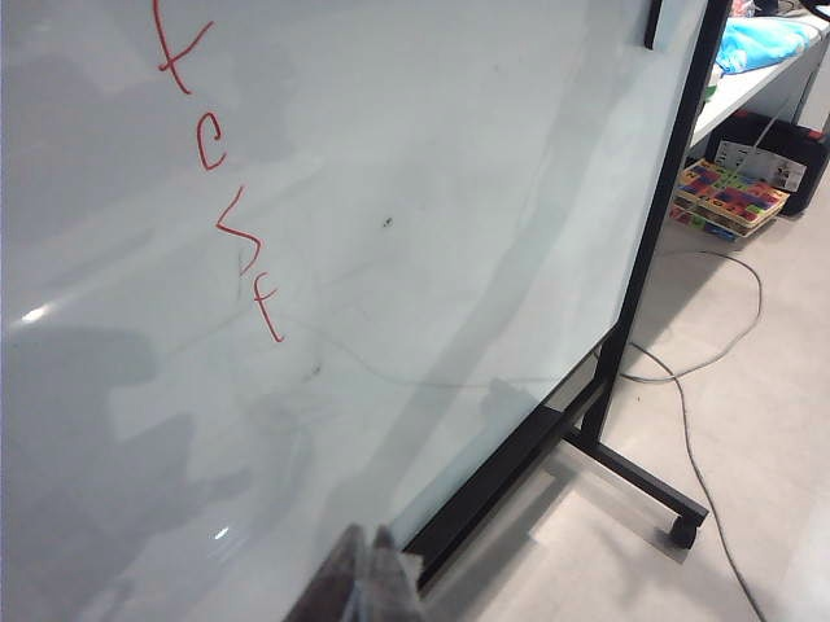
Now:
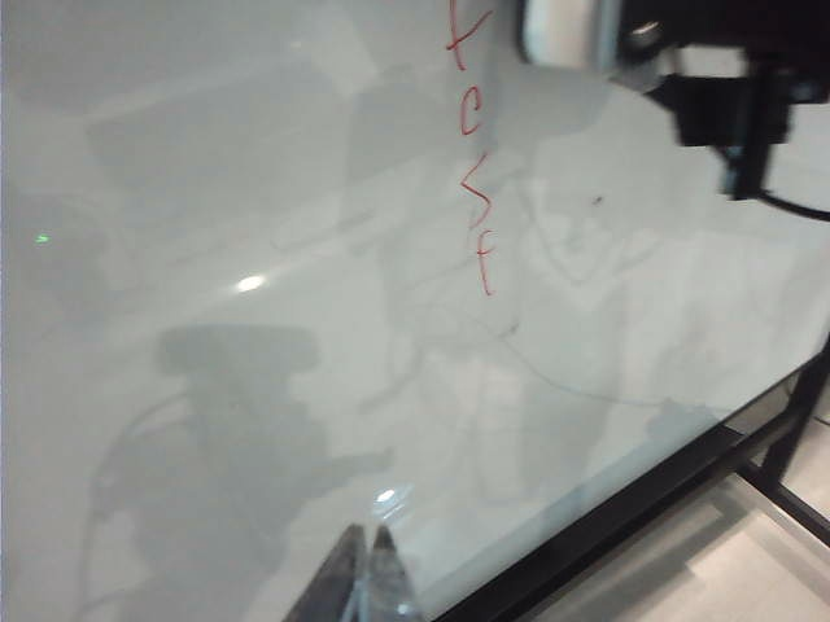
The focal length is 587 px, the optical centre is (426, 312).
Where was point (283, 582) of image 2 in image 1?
out of view
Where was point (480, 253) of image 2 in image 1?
[259, 299]
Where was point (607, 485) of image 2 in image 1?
[445, 489]
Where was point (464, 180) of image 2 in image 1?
[221, 222]
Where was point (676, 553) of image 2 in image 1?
[519, 525]
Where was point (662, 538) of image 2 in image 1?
[505, 513]
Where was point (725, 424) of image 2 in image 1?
[545, 404]
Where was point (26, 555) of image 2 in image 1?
out of view
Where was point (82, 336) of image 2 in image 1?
out of view
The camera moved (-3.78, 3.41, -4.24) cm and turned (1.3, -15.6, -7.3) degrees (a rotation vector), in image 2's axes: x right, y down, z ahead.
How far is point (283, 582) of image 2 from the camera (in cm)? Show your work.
Same point in image 1: out of view, so can't triangulate
Depth: about 47.8 cm
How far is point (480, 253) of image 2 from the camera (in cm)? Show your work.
Same point in image 1: (259, 299)
Lens distortion: small
With the camera's turn undone = (259, 299) rotated by (-1.3, 15.6, 7.3) degrees = (425, 302)
Disparity in x = 425 - 480 = -55 px
Pixels from centre = 425 - 426 = -1 px
Depth = (focal length * move right - pixels from centre * move ahead) / disparity = (587 * (-3.78) - (-1) * (-4.24)) / (-55) = (-2218.86 - 4.24) / (-55) = -2223.1 / (-55) = 40.4 cm
